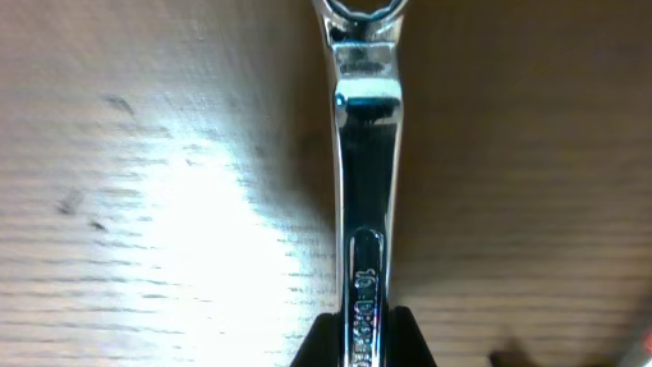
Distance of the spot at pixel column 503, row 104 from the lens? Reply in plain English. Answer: Maybe 8.7 centimeters.
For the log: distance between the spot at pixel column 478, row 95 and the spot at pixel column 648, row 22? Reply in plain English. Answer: 3.4 centimeters or so.
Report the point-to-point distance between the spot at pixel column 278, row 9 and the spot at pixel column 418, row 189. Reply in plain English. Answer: 4.9 centimeters or so.
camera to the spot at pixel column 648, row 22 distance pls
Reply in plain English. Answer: Close to 7.9 centimeters.
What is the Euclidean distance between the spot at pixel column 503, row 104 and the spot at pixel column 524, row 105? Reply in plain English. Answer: Close to 0.5 centimeters.
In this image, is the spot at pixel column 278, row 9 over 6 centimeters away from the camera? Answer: Yes.
